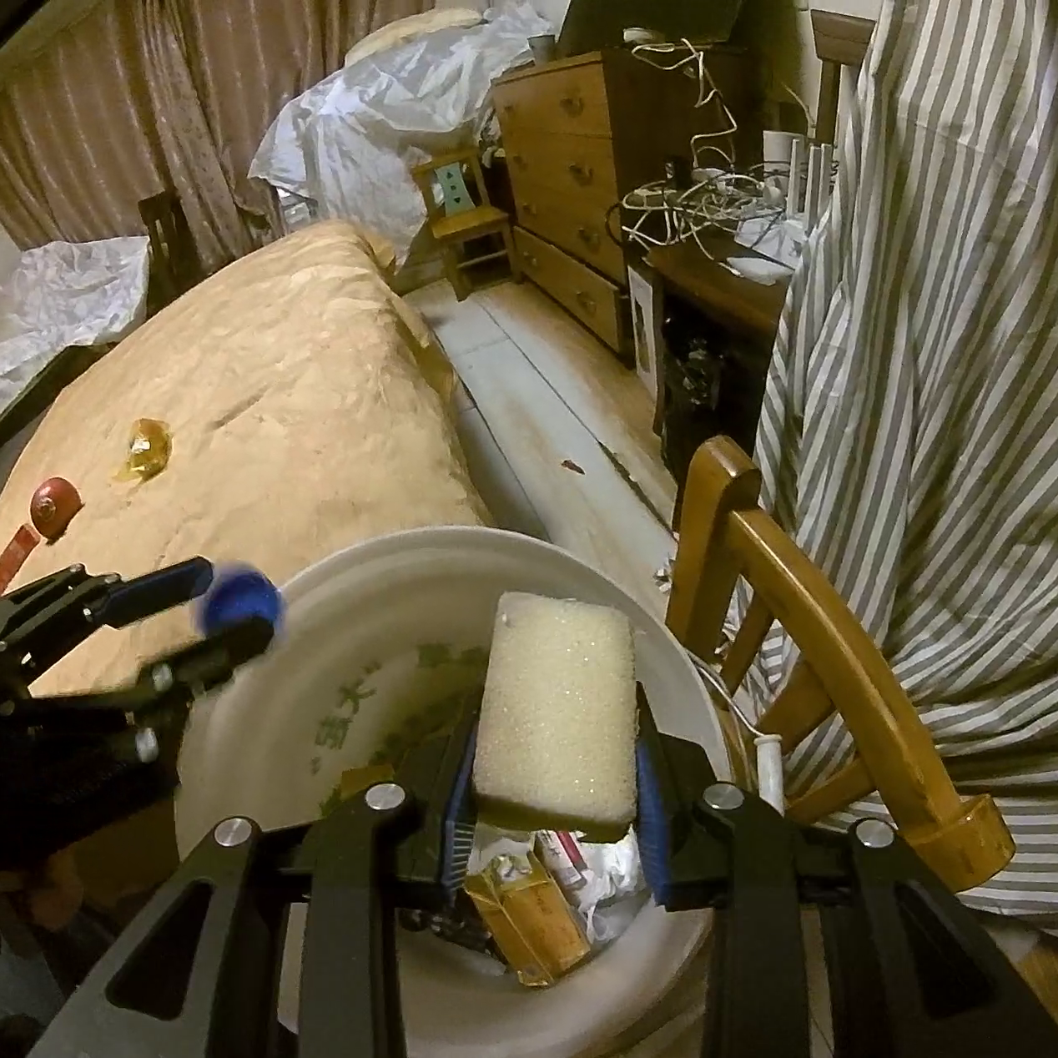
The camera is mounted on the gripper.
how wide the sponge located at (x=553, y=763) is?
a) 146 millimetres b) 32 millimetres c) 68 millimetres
b)
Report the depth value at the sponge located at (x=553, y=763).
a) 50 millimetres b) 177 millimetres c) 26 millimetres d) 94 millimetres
d)
